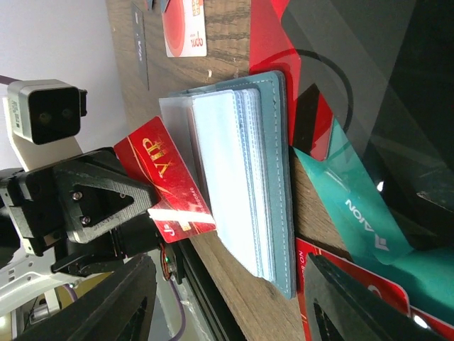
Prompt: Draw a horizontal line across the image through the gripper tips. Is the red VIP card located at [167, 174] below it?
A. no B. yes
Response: A

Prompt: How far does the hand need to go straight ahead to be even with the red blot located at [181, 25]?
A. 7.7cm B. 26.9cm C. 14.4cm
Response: C

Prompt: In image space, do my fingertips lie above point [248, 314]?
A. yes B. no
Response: A

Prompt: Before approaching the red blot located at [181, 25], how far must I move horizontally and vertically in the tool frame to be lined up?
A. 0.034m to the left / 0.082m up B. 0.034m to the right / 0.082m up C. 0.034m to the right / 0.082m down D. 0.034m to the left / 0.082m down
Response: A

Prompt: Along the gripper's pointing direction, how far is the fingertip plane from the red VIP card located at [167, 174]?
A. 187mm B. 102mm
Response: B

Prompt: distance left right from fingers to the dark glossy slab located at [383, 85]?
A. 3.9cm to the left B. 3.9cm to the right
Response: B

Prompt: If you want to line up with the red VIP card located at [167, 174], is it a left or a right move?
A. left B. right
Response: A

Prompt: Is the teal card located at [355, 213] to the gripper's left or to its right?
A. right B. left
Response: A

